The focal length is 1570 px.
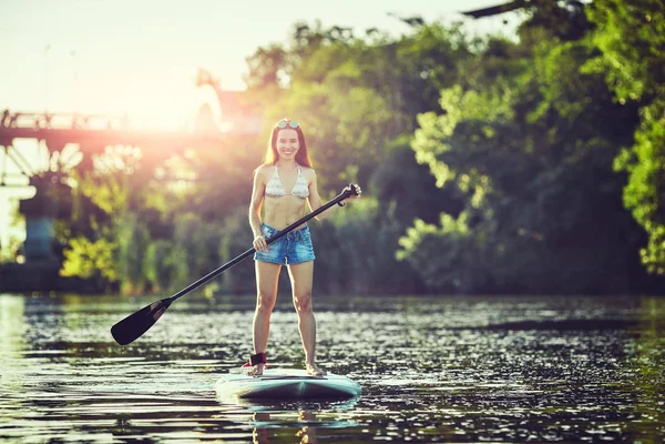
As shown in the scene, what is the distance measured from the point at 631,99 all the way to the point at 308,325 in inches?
1566

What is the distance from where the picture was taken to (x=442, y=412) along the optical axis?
1078cm

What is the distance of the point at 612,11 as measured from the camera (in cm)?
4412

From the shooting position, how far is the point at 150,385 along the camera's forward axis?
43.2 feet

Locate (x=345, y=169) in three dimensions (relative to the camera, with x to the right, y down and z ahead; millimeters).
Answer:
(606, -2501, 74375)

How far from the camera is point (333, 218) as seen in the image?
57281mm

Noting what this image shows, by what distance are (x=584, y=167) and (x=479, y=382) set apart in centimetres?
3876

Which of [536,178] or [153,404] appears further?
[536,178]

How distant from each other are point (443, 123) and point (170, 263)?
11.5 metres

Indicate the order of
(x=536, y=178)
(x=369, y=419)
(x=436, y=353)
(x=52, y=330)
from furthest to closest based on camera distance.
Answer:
(x=536, y=178)
(x=52, y=330)
(x=436, y=353)
(x=369, y=419)

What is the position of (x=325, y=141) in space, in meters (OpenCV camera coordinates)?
(-0.34, -3.84, 74.75)

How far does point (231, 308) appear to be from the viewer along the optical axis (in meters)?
36.9

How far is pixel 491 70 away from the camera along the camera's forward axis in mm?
73000

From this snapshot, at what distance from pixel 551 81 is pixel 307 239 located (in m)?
40.5

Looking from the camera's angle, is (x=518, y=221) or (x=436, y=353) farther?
(x=518, y=221)

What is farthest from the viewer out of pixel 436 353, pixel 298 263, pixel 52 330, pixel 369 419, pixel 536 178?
pixel 536 178

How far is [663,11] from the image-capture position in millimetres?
42562

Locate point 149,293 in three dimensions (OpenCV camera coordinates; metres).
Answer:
(-7.03, 2.74, 60.00)

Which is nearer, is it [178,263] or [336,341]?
[336,341]

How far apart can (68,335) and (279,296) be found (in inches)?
989

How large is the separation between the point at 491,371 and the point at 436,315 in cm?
1580

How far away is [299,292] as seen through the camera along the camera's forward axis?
1266cm

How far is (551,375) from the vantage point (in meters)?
14.0
